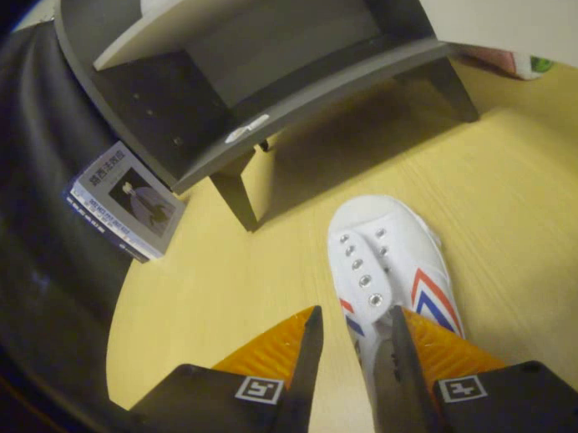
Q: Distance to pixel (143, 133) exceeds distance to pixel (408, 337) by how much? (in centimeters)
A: Approx. 18.0 cm.
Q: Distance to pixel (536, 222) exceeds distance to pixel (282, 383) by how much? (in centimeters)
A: Approx. 7.7 cm.
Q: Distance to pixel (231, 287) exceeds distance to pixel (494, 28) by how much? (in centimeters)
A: Approx. 23.2 cm.
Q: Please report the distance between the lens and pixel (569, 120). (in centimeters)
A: Approx. 17.3 cm.
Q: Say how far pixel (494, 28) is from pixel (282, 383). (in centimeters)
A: Approx. 27.7 cm.
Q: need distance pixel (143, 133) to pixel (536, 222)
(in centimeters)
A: Approx. 41.7 cm.
